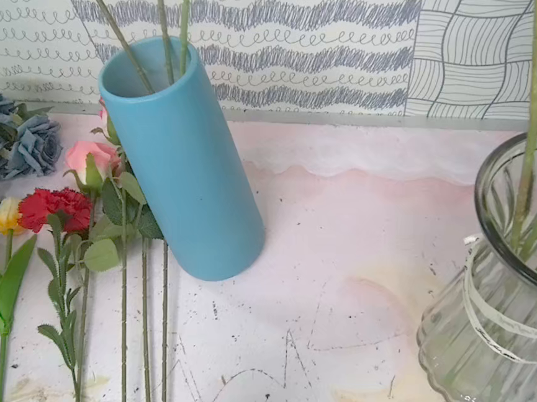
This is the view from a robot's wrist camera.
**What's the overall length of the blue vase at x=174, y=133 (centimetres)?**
21.3 cm

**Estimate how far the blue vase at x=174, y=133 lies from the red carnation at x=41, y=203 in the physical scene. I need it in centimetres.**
23.6 cm

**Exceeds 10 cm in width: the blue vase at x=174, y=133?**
no

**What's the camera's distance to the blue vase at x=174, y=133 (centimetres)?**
28.9 cm

